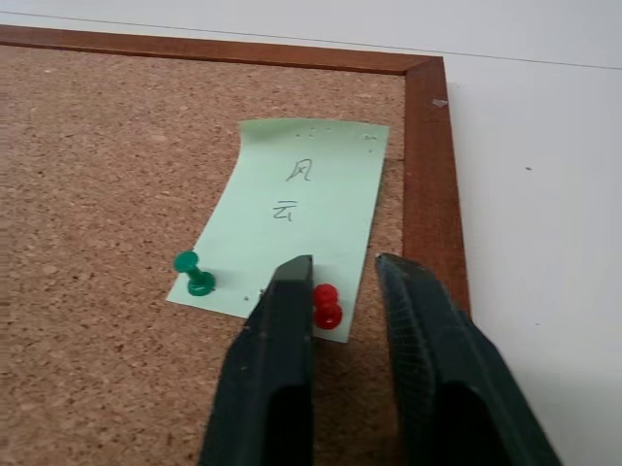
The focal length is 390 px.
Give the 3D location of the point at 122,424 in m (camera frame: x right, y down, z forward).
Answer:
(-0.041, 0.043, 0.084)

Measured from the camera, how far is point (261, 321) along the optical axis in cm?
7.4

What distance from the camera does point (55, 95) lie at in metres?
0.17

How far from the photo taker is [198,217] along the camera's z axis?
0.12m

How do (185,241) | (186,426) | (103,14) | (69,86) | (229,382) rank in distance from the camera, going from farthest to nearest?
(103,14), (69,86), (185,241), (186,426), (229,382)

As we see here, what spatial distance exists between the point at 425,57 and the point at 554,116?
6.5 cm

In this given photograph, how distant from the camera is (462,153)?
0.500 feet

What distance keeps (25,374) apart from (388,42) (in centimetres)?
21.7

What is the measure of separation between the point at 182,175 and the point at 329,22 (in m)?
0.15

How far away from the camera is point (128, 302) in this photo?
0.10 meters

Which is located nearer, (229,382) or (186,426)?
(229,382)

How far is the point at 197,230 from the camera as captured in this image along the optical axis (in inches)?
4.71

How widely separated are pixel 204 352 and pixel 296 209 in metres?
0.05

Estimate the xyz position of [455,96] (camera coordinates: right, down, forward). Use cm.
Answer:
(7.0, -6.4, 17.8)

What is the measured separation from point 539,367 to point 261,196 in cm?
9.4

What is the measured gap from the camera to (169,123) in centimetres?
15.5

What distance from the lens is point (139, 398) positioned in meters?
0.09

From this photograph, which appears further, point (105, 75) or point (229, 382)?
point (105, 75)

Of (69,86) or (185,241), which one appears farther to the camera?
(69,86)

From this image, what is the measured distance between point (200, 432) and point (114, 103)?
14.2 centimetres

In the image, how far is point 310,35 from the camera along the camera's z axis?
0.21 metres

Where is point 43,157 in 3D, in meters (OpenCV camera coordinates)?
(-0.099, -0.029, 0.142)

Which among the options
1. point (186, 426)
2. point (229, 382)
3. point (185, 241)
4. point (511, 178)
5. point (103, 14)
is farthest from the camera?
point (103, 14)
